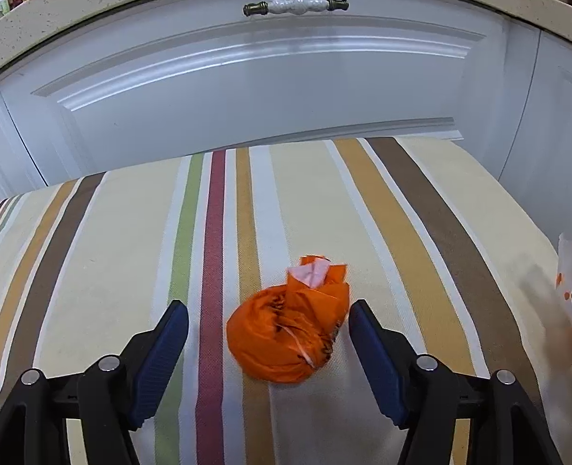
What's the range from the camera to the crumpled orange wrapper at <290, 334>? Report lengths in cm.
10.6
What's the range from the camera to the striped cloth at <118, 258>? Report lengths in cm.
17.4
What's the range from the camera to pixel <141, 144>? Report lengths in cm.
33.9
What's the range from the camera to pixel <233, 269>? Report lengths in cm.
16.4
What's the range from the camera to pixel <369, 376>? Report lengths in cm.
9.2
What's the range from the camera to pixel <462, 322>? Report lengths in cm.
12.9
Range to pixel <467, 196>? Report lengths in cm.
19.6
